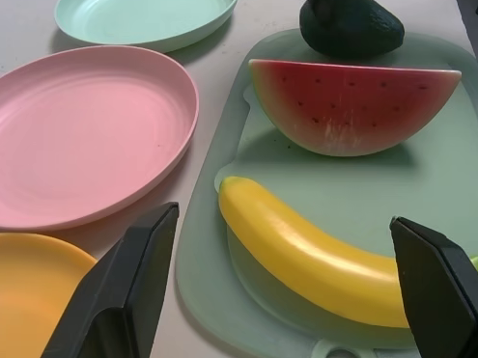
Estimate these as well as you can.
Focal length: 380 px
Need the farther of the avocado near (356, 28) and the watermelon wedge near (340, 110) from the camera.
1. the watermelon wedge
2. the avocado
2. the avocado
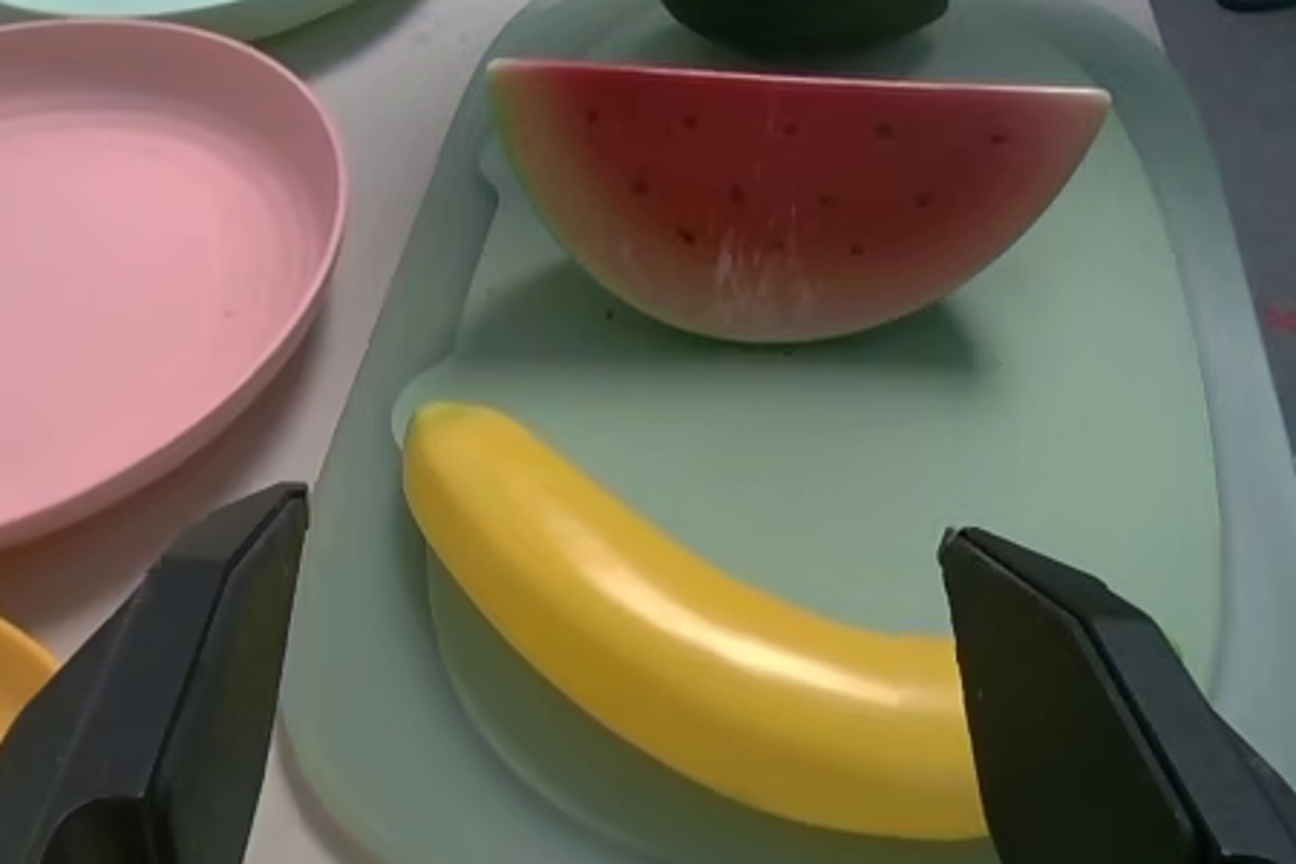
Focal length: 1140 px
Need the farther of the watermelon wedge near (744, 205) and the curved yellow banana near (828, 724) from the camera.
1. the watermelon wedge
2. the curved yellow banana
1. the watermelon wedge
